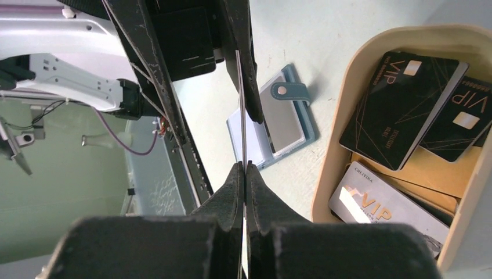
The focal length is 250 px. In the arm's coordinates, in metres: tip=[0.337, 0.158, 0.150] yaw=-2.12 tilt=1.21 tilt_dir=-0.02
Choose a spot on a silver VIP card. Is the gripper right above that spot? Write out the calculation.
Silver VIP card: pixel (366, 201)
Going straight down, the gripper lands at: (352, 162)
Offset right in the picture ≈ 0.011 m
Offset up in the picture ≈ -0.033 m
Picture right, in the arm's axes = (cos(yaw), sin(yaw)) = (cos(-2.12), sin(-2.12)) = (-0.522, -0.853)
Picture up, in the arm's axes = (-sin(yaw), cos(yaw)) = (0.853, -0.522)
Move = offset right × picture right + offset up × picture up = 0.011 × (-0.522, -0.853) + (-0.033) × (0.853, -0.522) = (-0.034, 0.008) m
New position = tip + move = (0.337, 0.158) + (-0.034, 0.008) = (0.303, 0.166) m
Length of the move = √((-0.034)² + 0.008²) = 0.035 m
Lined up (within 0.02 m)? 0.035 ≥ 0.02, so no
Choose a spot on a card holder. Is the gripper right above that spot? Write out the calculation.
Card holder: pixel (289, 90)
Going straight down, the gripper lands at: (352, 162)
Offset right in the picture ≈ -0.066 m
Offset up in the picture ≈ 0.076 m
Picture right, in the arm's axes = (cos(yaw), sin(yaw)) = (cos(-2.12), sin(-2.12)) = (-0.522, -0.853)
Picture up, in the arm's axes = (-sin(yaw), cos(yaw)) = (0.853, -0.522)
Move = offset right × picture right + offset up × picture up = -0.066 × (-0.522, -0.853) + 0.076 × (0.853, -0.522) = (0.099, 0.017) m
New position = tip + move = (0.337, 0.158) + (0.099, 0.017) = (0.436, 0.175) m
Length of the move = √(0.099² + 0.017²) = 0.100 m
Lined up (within 0.02 m)? 0.100 ≥ 0.02, so no
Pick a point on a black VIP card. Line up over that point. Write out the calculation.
Black VIP card: pixel (415, 79)
Going straight down, the gripper lands at: (352, 162)
Offset right in the picture ≈ 0.052 m
Offset up in the picture ≈ 0.062 m
Picture right, in the arm's axes = (cos(yaw), sin(yaw)) = (cos(-2.12), sin(-2.12)) = (-0.522, -0.853)
Picture up, in the arm's axes = (-sin(yaw), cos(yaw)) = (0.853, -0.522)
Move = offset right × picture right + offset up × picture up = 0.052 × (-0.522, -0.853) + 0.062 × (0.853, -0.522) = (0.026, -0.077) m
New position = tip + move = (0.337, 0.158) + (0.026, -0.077) = (0.363, 0.081) m
Length of the move = √(0.026² + (-0.077)²) = 0.081 m
Already lined up (within 0.02 m)? 0.081 ≥ 0.02, so no
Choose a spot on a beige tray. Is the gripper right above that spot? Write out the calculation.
Beige tray: pixel (458, 42)
Going straight down, the gripper lands at: (352, 162)
Offset right in the picture ≈ 0.080 m
Offset up in the picture ≈ 0.078 m
Picture right, in the arm's axes = (cos(yaw), sin(yaw)) = (cos(-2.12), sin(-2.12)) = (-0.522, -0.853)
Picture up, in the arm's axes = (-sin(yaw), cos(yaw)) = (0.853, -0.522)
Move = offset right × picture right + offset up × picture up = 0.080 × (-0.522, -0.853) + 0.078 × (0.853, -0.522) = (0.025, -0.109) m
New position = tip + move = (0.337, 0.158) + (0.025, -0.109) = (0.362, 0.049) m
Length of the move = √(0.025² + (-0.109)²) = 0.112 m
Lined up (within 0.02 m)? 0.112 ≥ 0.02, so no
